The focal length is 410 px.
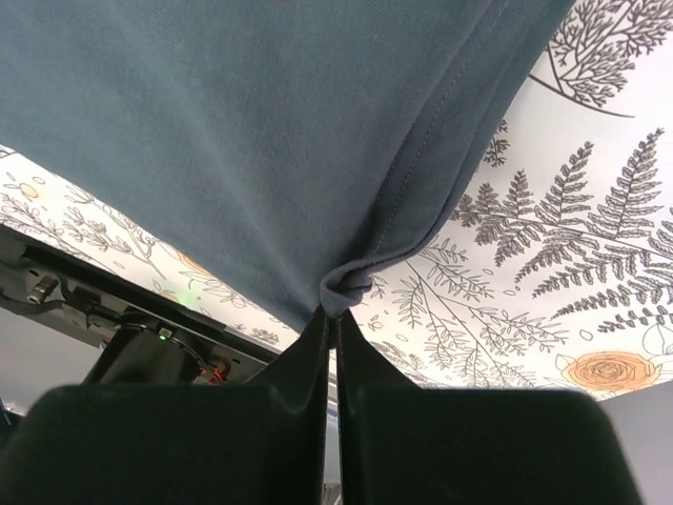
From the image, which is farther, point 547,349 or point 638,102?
point 547,349

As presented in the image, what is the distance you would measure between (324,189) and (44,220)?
180 millimetres

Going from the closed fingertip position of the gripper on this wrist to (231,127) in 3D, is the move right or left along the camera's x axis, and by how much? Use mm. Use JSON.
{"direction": "left", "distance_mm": 33}

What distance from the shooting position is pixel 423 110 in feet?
0.389

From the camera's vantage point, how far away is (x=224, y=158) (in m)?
0.147

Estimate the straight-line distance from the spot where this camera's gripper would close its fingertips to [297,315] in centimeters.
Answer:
4.3

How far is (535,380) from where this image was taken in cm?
23.3

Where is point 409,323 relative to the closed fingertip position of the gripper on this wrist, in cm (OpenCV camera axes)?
(4.0, 1.6, 7.1)

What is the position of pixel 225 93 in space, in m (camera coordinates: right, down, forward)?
(-0.035, -0.052, 0.130)

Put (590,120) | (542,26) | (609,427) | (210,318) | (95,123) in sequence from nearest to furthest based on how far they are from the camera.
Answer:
(609,427), (542,26), (590,120), (95,123), (210,318)

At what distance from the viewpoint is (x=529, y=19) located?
0.100 metres

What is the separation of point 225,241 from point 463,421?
16.6 centimetres

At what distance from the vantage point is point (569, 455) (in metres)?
0.030

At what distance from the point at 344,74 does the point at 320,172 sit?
0.105ft

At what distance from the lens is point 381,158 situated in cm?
12.9

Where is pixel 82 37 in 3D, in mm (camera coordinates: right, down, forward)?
(-86, -74, 138)

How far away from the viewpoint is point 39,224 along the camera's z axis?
0.230m

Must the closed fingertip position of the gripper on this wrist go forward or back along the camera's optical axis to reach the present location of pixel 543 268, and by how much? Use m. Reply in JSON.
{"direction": "forward", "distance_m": 0.021}

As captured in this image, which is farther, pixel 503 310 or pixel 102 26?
pixel 503 310

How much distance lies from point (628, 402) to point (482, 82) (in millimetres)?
229

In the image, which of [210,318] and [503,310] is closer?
[503,310]

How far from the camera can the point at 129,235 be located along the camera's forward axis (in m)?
0.218

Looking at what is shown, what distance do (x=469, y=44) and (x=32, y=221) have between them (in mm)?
243

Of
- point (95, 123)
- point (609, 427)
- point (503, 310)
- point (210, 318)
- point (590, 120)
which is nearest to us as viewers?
point (609, 427)

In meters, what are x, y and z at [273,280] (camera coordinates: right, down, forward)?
(-0.028, 0.010, 0.186)

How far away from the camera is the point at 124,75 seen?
0.472 feet

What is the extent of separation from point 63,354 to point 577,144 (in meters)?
0.436
